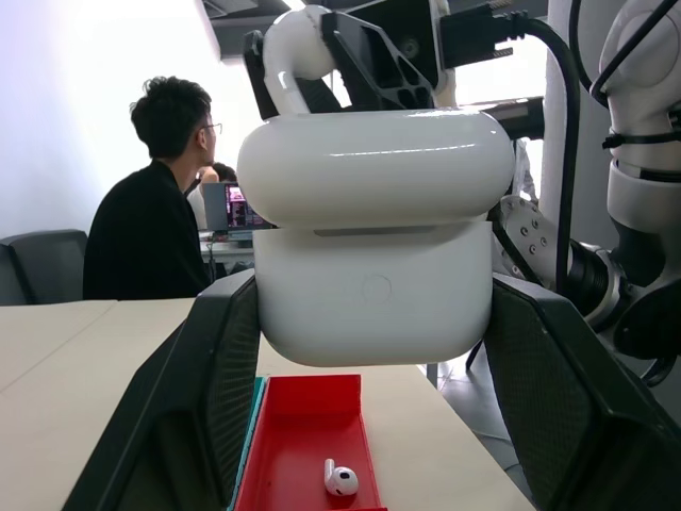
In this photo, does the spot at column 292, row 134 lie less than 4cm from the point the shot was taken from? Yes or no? no
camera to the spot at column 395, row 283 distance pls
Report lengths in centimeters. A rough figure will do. 8cm
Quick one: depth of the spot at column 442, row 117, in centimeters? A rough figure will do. 7cm
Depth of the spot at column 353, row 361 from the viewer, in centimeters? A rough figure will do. 9cm
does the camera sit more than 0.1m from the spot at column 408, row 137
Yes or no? no
